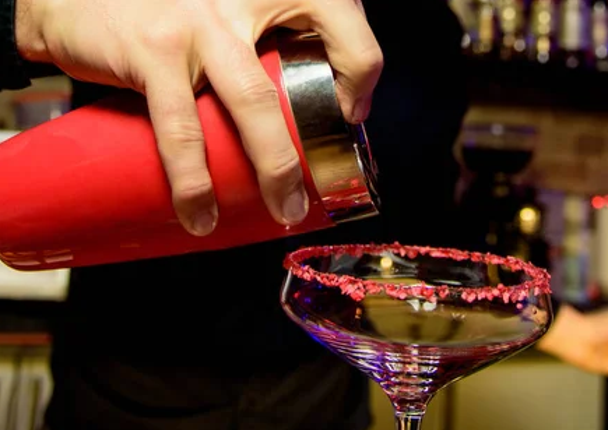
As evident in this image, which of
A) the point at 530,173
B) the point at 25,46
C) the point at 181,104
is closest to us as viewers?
the point at 181,104

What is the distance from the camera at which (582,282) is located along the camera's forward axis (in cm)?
214

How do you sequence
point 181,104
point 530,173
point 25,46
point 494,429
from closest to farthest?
1. point 181,104
2. point 25,46
3. point 494,429
4. point 530,173

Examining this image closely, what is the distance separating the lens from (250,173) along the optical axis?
0.45 meters

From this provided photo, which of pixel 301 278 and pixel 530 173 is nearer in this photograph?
pixel 301 278

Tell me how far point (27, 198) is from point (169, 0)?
0.18 metres

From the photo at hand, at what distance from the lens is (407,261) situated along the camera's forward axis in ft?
1.97

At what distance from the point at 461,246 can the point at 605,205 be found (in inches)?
51.9

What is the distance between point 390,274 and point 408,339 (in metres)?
0.15

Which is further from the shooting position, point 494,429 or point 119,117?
point 494,429

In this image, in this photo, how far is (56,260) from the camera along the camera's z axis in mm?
524

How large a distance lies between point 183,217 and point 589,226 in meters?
2.08

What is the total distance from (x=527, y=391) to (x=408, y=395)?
5.06ft

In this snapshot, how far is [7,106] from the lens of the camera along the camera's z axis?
1999 millimetres

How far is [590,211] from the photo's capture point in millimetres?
2222

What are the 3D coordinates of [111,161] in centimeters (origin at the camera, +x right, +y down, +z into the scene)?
(-14, -4, 47)

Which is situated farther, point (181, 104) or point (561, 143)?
point (561, 143)

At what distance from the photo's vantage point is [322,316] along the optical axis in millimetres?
473

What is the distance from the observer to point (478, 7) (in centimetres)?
209

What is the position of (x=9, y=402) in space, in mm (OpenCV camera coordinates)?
(-727, 463, 1645)

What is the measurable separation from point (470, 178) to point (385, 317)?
6.10 feet

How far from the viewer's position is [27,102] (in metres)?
1.94

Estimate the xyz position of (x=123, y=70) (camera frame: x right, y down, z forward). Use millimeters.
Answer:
(-120, -96, 434)
